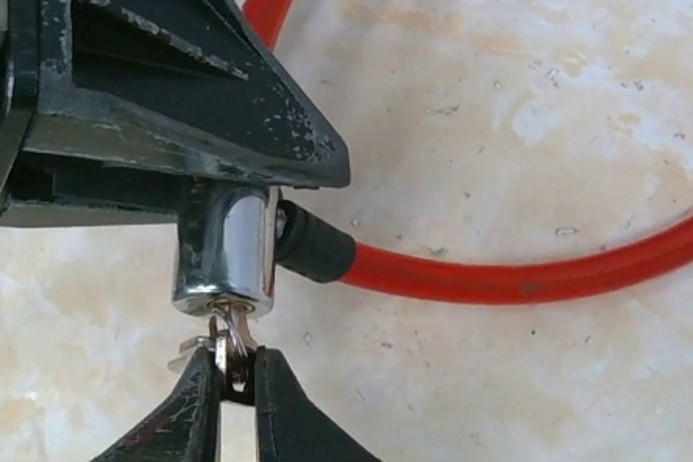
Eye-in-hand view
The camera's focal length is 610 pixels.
Is the chrome cylinder at pixel x=225, y=267 more than 2 in wide, edge to edge?
no
From where this photo was taken, how far away is the chrome cylinder at pixel x=225, y=267? No need to be exact.
~5 in
